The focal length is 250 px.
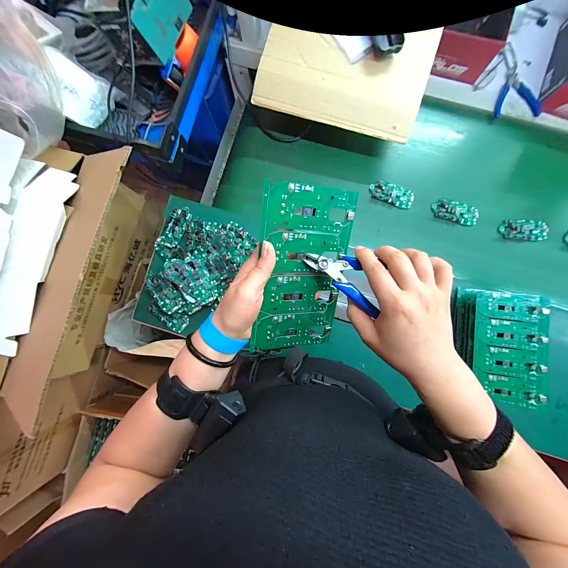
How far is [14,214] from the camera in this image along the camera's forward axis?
1.426 feet

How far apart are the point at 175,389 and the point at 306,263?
19.6 cm

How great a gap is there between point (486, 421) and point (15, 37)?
87.5 cm

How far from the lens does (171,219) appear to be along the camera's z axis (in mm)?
571

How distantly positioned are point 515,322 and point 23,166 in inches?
36.73

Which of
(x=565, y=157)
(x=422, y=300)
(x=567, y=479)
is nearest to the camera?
(x=422, y=300)

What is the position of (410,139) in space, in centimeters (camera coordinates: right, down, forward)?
(29.5, -33.7, 57.6)

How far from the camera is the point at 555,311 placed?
548mm

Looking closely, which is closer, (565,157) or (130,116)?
(130,116)

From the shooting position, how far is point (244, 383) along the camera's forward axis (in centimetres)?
41.7

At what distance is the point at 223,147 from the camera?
2.401 feet

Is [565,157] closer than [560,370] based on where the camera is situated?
No

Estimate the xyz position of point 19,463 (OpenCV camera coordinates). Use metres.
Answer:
(-0.678, 0.459, 0.633)

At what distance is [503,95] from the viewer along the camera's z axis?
21.92 inches

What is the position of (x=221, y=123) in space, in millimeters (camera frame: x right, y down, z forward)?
(-199, -508, 785)

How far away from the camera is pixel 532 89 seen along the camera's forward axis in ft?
1.80

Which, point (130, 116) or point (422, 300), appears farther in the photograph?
point (130, 116)

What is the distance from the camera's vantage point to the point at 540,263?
59.7 cm

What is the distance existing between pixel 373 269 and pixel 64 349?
71.7cm

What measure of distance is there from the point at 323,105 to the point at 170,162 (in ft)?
1.14

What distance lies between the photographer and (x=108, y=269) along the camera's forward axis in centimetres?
65.6

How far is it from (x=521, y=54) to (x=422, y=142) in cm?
29.1

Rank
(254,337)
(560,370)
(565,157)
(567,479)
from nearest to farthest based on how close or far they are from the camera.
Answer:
(254,337), (560,370), (565,157), (567,479)
